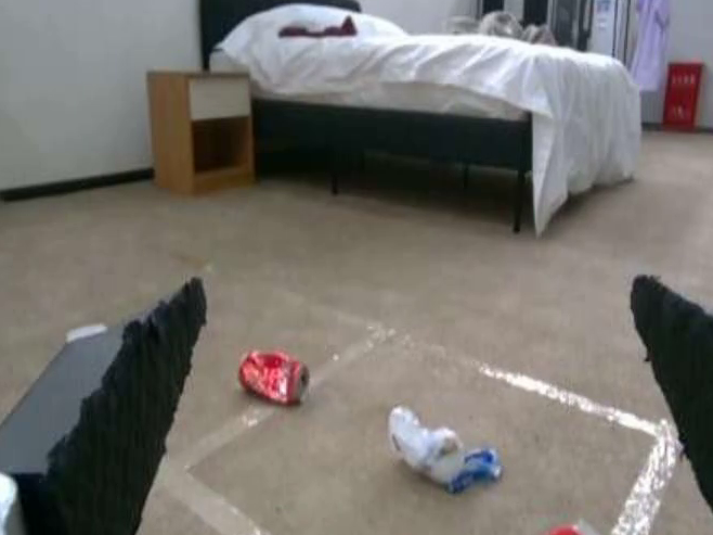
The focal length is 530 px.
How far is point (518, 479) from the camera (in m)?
0.85
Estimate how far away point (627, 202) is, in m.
2.63
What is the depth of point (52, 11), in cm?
240.4
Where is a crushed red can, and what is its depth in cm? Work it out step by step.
Location: (270, 374)
Edge pixels: (242, 362), (307, 388)
Span in pixels = √((307 − 242)² + (388 − 362)²) = 70 px
Actual span ≈ 14.0 cm
Depth = focal length × actual span ÷ span in pixels = 530 × 14.0 ÷ 70 = 106.0 cm
